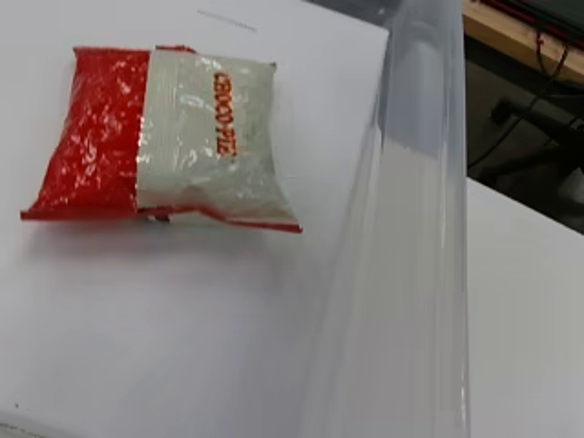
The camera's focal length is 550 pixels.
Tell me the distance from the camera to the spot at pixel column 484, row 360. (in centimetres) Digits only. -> 38.6
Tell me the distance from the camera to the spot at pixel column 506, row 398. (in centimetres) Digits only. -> 37.1
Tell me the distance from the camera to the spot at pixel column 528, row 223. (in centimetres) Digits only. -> 49.1
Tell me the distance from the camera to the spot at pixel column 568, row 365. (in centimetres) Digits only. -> 40.2
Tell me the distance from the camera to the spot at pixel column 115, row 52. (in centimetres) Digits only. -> 23.6
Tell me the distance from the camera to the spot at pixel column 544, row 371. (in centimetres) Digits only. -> 39.3
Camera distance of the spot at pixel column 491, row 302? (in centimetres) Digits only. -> 42.1
